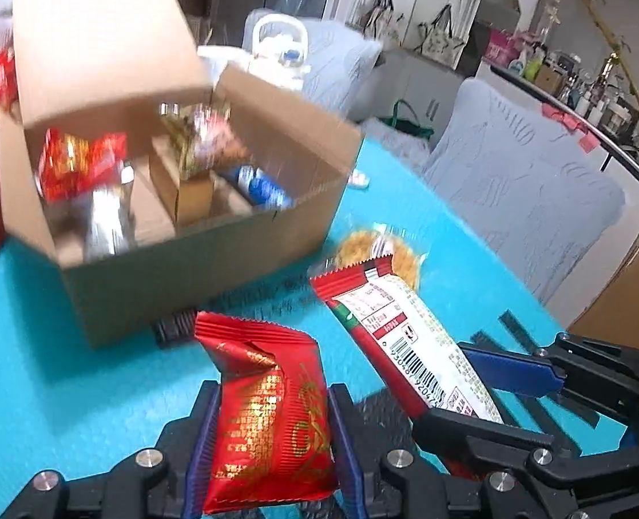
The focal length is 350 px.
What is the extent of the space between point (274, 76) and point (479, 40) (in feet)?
8.181

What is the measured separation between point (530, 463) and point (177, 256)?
0.205m

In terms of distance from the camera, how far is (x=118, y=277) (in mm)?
177

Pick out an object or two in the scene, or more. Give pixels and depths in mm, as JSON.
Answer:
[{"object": "open corrugated cardboard box", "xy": [214, 268], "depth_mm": 237}]

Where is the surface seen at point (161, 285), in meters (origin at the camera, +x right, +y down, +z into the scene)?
(-0.101, 0.016, 0.209)

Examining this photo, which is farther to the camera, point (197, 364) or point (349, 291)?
point (197, 364)

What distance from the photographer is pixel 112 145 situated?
26.8cm

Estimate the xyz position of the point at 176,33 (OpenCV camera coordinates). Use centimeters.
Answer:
(-16.9, -30.0, 35.9)

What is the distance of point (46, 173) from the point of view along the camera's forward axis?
0.224 m

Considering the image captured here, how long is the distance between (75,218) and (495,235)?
70.9 centimetres

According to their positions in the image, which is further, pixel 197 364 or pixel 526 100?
pixel 526 100

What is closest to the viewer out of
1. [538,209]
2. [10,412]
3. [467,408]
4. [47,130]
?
[467,408]

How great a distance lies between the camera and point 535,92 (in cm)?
126.6

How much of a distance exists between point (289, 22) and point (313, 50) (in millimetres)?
232

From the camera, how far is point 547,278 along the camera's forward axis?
59.4cm

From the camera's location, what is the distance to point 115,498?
2.02 inches

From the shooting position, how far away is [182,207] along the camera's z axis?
0.978 feet

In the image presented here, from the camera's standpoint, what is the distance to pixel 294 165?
33.6cm
